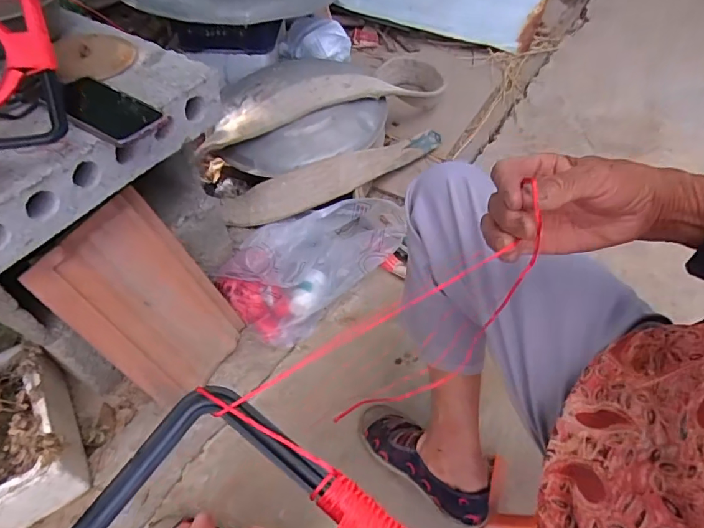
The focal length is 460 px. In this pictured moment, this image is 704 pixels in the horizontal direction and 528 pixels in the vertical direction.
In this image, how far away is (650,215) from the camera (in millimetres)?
329

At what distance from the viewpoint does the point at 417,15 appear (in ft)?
5.777

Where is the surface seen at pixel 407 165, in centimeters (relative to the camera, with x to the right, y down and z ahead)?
(14.9, -26.4, 121.4)

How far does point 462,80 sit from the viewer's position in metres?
1.527

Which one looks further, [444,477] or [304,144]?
[304,144]

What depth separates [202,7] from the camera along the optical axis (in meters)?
1.150

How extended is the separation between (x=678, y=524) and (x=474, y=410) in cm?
35.3

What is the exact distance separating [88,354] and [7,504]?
21.7 cm

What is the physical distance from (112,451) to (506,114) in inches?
53.08

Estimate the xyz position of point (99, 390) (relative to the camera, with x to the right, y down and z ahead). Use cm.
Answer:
(-45.6, 22.8, 84.5)

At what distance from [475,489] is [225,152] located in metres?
0.891

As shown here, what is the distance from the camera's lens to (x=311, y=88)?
3.707ft

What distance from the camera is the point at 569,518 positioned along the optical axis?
0.992ft

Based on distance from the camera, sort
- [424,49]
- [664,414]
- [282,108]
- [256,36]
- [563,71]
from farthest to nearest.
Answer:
[424,49], [563,71], [256,36], [282,108], [664,414]

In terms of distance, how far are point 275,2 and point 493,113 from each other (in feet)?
2.384

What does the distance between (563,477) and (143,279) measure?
0.660 m

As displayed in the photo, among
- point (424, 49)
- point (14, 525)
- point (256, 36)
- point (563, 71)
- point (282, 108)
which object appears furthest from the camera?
point (424, 49)

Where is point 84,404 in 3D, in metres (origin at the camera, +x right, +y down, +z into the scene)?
(-0.475, 0.249, 0.833)

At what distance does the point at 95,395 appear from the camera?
843 mm

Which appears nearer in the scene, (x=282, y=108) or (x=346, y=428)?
(x=346, y=428)

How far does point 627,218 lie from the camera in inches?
13.08

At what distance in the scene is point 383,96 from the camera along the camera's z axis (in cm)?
119.7
